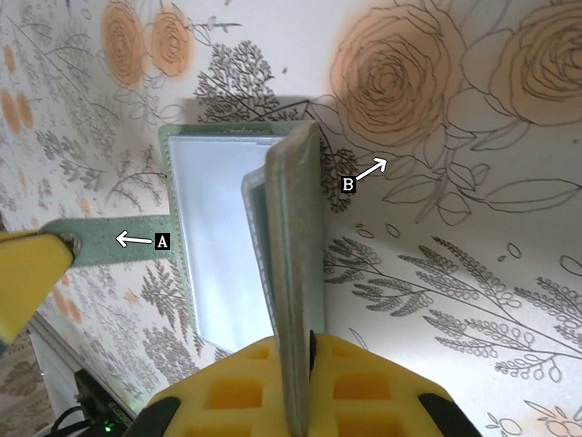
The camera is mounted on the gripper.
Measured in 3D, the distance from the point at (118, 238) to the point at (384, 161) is 12 centimetres.
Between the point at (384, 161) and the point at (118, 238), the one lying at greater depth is the point at (118, 238).
